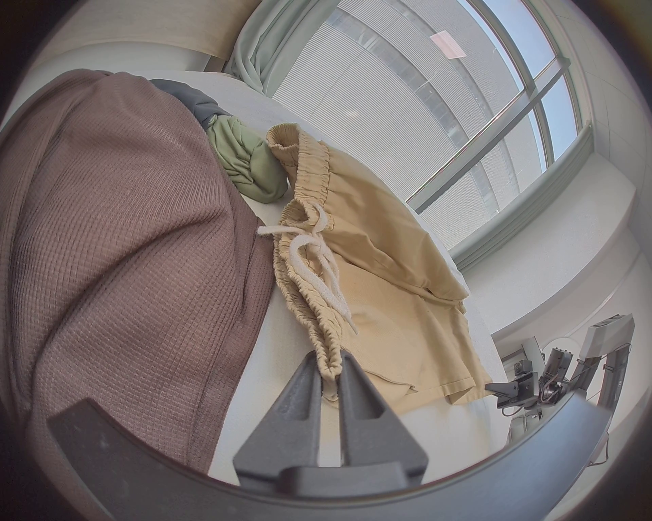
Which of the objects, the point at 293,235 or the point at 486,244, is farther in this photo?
the point at 486,244

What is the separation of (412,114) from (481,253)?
1477 mm

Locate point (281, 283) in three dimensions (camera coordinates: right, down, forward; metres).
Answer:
(-0.030, 0.015, 0.115)

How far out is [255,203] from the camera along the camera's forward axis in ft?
0.583

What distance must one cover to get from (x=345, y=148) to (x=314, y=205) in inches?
45.04

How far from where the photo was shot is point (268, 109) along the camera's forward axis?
472mm

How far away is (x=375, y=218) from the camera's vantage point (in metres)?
0.168

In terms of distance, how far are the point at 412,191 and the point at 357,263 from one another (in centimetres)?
142.2

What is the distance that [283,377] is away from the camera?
100 mm

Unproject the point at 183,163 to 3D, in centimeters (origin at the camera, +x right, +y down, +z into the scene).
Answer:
(-10.1, -6.9, 9.3)

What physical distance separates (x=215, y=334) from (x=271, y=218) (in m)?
0.131

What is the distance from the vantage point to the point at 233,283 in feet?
0.320

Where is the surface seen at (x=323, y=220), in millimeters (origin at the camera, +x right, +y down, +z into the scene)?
(-2, -32, 138)

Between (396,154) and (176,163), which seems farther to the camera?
(396,154)

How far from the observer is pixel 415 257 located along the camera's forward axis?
0.640ft

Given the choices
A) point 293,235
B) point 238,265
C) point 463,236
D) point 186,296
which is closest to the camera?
point 186,296

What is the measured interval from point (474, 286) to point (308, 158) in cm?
221.4

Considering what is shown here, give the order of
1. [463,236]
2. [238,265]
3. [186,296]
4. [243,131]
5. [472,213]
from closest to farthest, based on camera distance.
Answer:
[186,296], [238,265], [243,131], [472,213], [463,236]

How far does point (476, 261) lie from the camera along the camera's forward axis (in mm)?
1534

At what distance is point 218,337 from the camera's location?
0.268ft

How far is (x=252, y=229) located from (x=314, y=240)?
0.055 meters

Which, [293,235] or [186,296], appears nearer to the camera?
[186,296]

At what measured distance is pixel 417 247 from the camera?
188 millimetres
